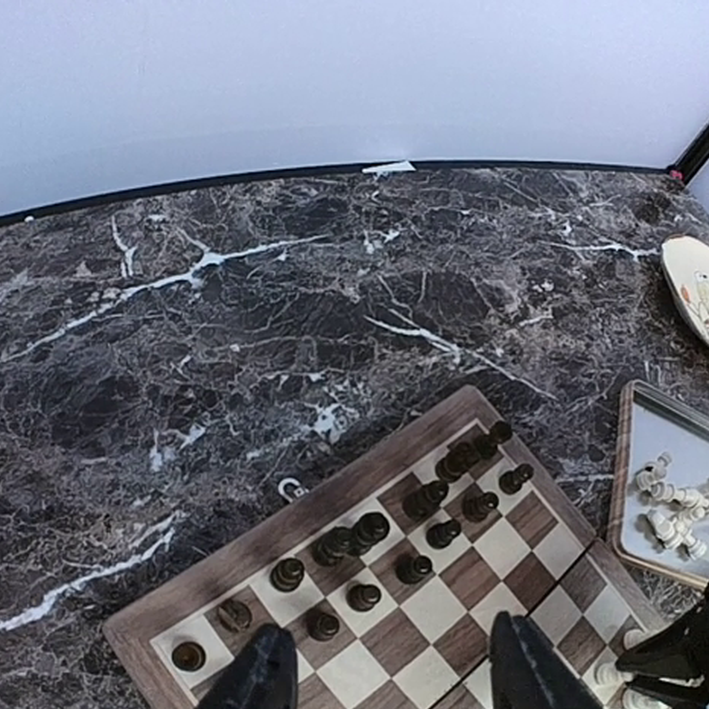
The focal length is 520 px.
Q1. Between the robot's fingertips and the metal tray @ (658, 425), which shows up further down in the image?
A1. The robot's fingertips.

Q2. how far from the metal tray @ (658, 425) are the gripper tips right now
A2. 42.6 centimeters.

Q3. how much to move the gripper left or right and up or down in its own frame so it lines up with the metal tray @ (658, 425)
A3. Right: 25.1 centimeters; down: 13.9 centimeters.

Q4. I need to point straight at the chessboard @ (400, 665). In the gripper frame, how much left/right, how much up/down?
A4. Right: 0.7 centimeters; down: 17.0 centimeters.

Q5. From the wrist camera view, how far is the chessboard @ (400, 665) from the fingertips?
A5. 20.1 centimeters.

